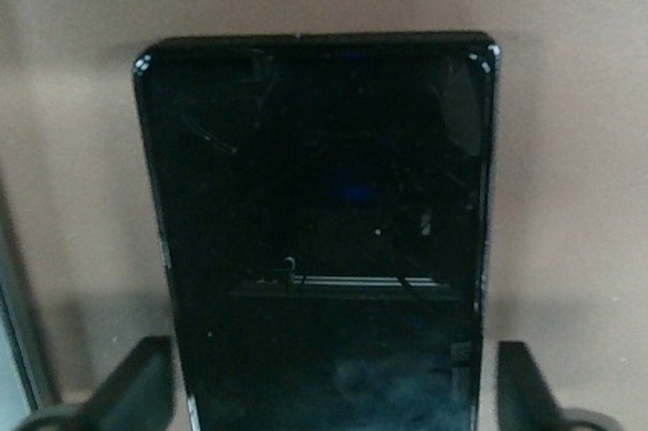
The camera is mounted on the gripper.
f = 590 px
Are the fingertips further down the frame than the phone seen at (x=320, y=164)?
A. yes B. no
A
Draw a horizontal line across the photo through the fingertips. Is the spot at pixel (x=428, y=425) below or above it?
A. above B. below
B
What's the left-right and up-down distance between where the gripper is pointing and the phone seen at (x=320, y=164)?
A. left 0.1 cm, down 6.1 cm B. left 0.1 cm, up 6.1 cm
B
